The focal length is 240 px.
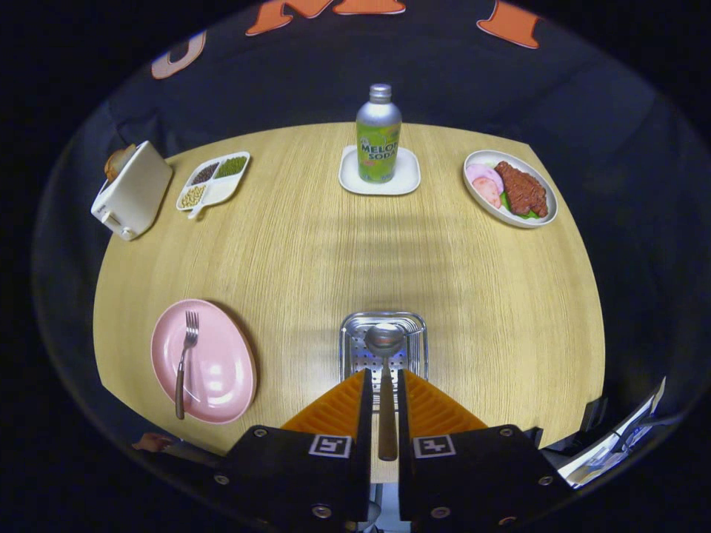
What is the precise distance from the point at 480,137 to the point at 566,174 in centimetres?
38.5

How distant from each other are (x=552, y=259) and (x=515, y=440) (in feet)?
1.268

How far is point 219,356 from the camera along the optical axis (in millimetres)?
280

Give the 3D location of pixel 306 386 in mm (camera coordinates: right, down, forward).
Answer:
(-65, 169, 263)

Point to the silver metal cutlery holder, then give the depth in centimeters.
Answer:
(360, 363), 25.0 centimeters

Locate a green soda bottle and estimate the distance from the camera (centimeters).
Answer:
(378,135), 27.3 centimeters

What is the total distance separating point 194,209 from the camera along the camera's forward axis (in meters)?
0.375

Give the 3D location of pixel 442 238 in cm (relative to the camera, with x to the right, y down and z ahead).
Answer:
(12.5, -4.8, 33.5)

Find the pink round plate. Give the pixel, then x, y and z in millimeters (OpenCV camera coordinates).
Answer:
(221, 374), at (-193, 167, 270)

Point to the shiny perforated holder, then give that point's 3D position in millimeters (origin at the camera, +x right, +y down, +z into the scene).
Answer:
(418, 329), at (71, 83, 261)

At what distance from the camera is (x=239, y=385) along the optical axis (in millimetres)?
261

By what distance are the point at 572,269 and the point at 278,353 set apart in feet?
1.611

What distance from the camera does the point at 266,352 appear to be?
285 mm

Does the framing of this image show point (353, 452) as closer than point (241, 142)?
Yes

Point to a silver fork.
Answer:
(185, 355)

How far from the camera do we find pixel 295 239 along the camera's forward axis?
0.352 metres

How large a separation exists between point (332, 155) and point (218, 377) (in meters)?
0.478

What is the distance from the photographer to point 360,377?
12.8 centimetres

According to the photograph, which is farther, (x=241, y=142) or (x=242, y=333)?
(x=241, y=142)

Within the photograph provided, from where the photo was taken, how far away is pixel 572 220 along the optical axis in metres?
0.336

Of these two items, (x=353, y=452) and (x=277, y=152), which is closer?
(x=353, y=452)

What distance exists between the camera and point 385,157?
318 mm
